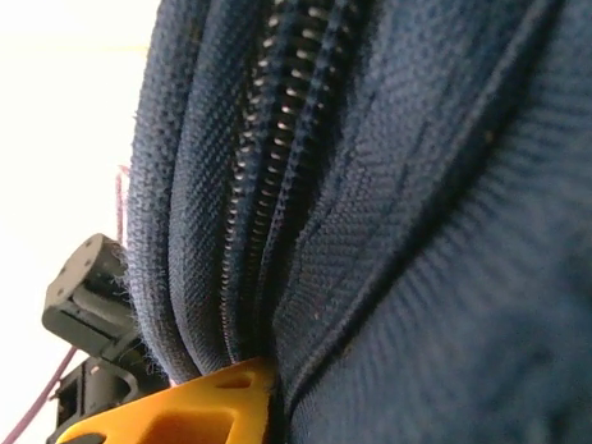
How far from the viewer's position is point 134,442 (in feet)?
0.209

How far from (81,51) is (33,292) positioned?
0.344 meters

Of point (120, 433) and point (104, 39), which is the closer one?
point (120, 433)

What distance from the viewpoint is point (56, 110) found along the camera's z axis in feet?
2.283

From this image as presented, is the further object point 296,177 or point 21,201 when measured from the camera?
point 21,201

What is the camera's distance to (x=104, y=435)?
0.213 feet

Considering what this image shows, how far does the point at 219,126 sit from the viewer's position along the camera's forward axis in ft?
0.228

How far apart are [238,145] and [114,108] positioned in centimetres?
71.3

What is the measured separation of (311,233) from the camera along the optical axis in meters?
0.073

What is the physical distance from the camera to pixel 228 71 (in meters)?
0.066

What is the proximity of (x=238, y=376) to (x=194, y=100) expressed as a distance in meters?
0.044

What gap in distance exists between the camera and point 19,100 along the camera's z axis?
0.678 meters

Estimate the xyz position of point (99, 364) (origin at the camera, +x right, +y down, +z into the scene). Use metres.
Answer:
(-0.138, 0.099, 0.363)

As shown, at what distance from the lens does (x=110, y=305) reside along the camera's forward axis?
1.106ft

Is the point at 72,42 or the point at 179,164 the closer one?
the point at 179,164

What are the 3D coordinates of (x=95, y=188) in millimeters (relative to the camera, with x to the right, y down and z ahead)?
(-288, -48, 729)

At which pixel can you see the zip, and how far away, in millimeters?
[288,82], 66 millimeters
